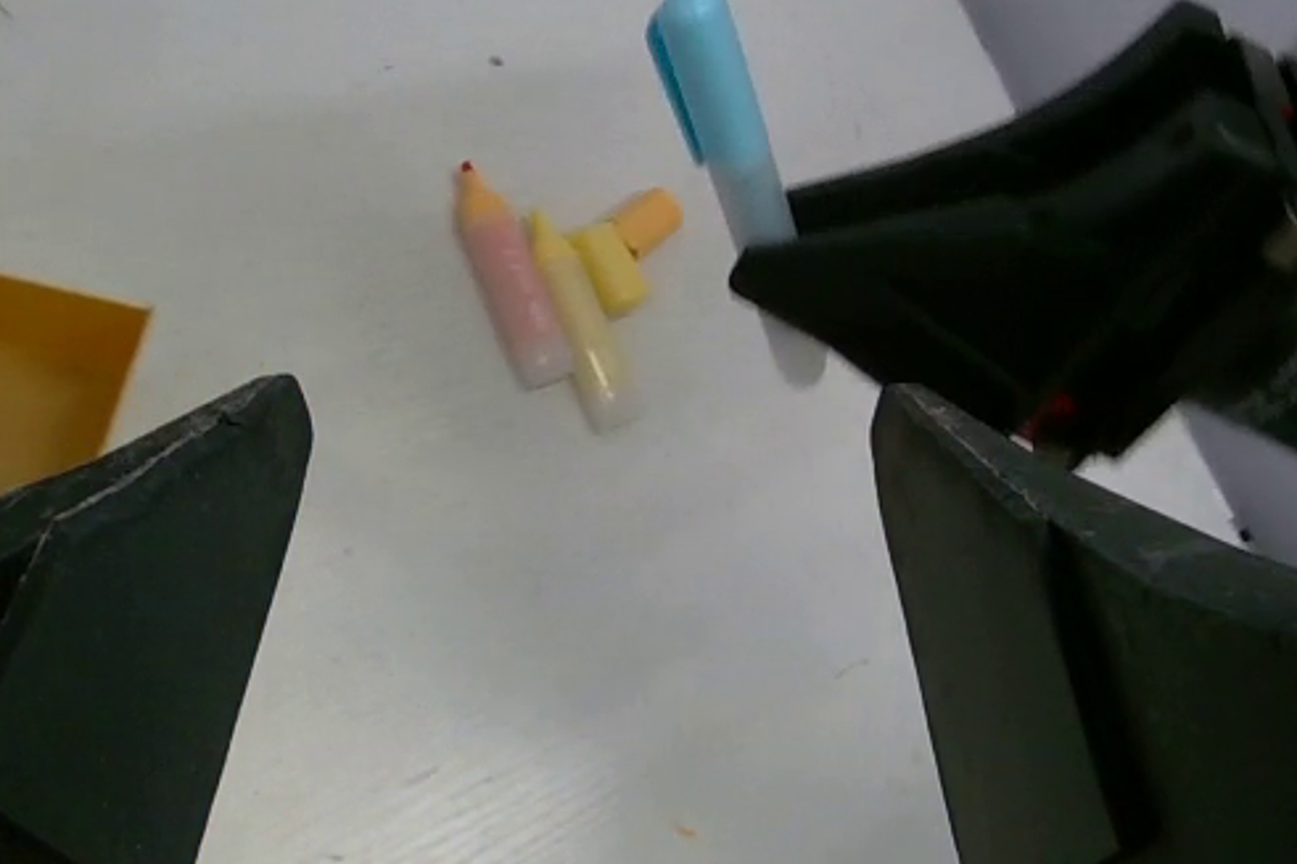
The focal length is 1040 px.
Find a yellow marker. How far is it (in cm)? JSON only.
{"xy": [598, 358], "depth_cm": 45.0}
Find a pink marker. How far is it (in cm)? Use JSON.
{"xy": [492, 236], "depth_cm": 44.4}
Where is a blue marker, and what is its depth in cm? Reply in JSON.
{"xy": [698, 54], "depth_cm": 23.3}
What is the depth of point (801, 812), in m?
0.434
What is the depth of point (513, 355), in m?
0.440
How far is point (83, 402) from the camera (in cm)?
34.8
